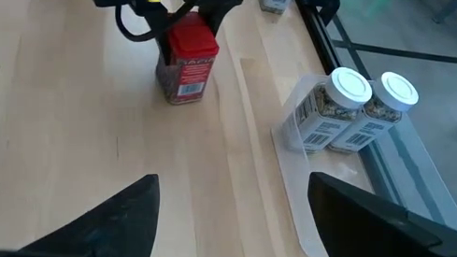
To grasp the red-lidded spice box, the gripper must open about 4.4 cm.
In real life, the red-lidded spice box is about 9.8 cm long.
